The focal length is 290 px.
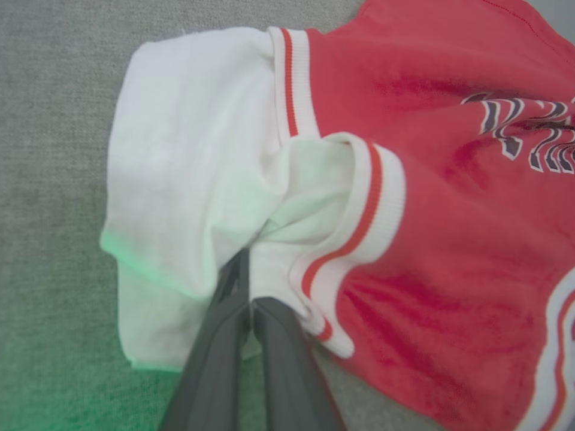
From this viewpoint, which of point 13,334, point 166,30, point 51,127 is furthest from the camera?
point 166,30

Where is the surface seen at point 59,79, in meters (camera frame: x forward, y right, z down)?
(0.097, -0.085, -0.051)

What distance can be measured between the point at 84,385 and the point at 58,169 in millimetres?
65

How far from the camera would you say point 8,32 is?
0.325ft

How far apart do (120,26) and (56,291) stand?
11.1 cm

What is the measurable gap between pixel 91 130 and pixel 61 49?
43 mm

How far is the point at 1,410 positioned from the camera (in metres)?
0.064

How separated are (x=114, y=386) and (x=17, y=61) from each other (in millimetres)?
120

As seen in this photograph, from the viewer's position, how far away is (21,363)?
2.70 inches

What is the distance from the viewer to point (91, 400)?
0.071m

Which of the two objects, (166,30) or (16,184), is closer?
(16,184)

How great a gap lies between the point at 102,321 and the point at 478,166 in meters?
0.184

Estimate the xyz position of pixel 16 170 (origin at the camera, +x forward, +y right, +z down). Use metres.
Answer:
(0.082, -0.086, -0.014)

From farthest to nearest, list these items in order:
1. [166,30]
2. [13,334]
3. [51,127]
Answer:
[166,30] → [51,127] → [13,334]

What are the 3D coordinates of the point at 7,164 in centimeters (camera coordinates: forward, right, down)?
(8.2, -8.9, -1.6)

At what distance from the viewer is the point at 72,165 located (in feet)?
0.287

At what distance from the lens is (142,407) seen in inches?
2.94

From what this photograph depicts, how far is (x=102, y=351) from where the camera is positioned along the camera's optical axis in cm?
7.5

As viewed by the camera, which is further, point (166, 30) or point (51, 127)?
point (166, 30)

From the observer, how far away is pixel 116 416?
0.237 ft

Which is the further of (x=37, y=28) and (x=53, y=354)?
(x=37, y=28)

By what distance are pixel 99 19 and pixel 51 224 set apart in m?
0.095

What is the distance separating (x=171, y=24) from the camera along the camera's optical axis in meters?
0.122
